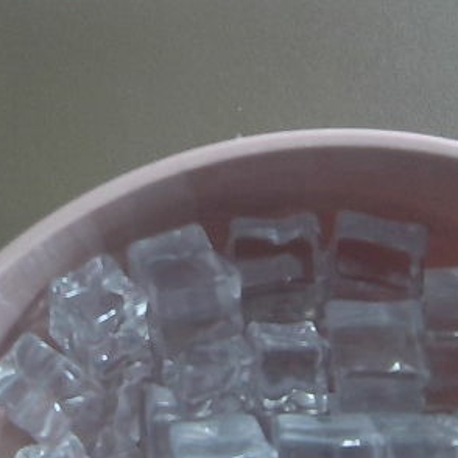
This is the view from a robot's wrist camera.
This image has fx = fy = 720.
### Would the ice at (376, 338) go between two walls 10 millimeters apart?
Nope.

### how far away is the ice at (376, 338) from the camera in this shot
Around 0.177 meters.

